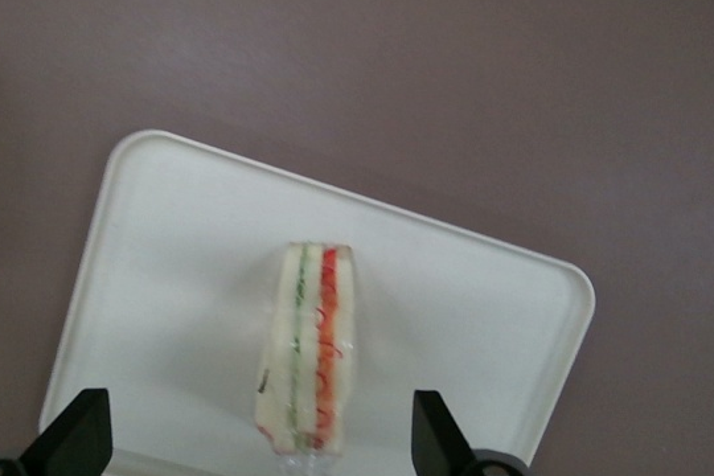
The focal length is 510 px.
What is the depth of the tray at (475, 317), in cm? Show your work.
Physical size ≈ 38.3 cm
Opposite edges: (76, 284), (541, 435)
Apparent size = √((541 - 76)² + (435 - 284)²) = 489 px
Depth = focal length · physical size / apparent size = 510 · 38.3 / 489 = 39.9 cm
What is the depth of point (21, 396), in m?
0.387
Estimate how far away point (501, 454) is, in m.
0.414
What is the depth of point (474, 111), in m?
0.374
